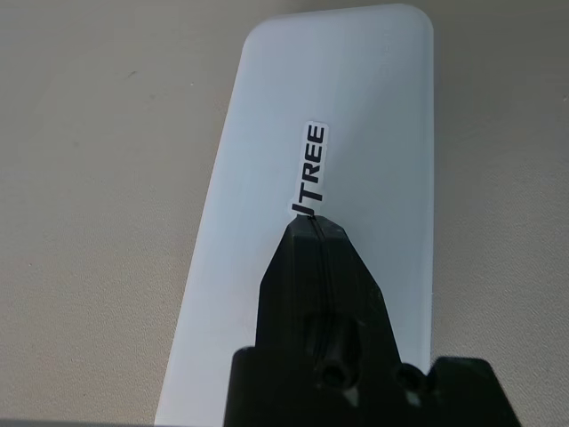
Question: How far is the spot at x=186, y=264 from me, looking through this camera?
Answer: around 16.3 cm

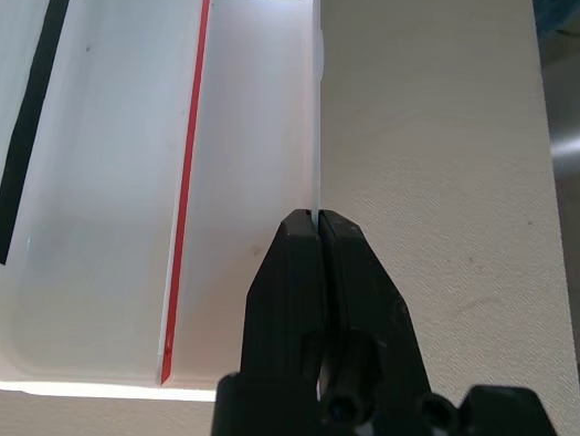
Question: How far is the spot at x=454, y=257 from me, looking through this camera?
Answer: around 14.5 cm

